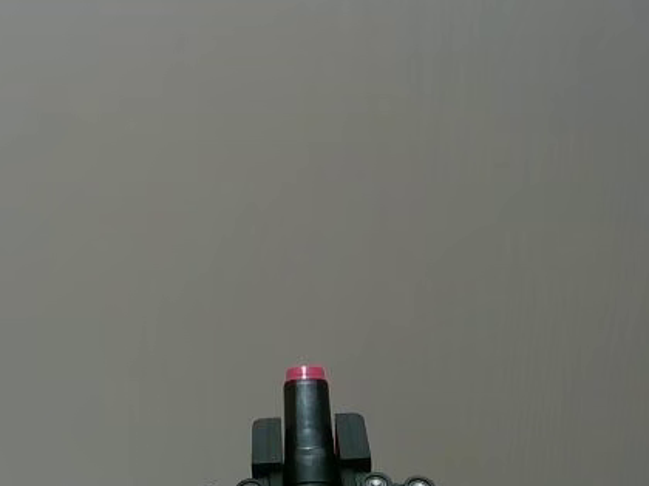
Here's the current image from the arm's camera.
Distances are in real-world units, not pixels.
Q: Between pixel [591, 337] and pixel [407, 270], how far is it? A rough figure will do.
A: 88 mm
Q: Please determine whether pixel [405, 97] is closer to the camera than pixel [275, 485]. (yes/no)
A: no
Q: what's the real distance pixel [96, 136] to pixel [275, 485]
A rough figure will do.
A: 198 mm
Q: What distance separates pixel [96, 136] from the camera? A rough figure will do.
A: 278 mm
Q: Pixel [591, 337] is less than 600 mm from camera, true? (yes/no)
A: yes
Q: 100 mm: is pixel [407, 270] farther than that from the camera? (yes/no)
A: yes
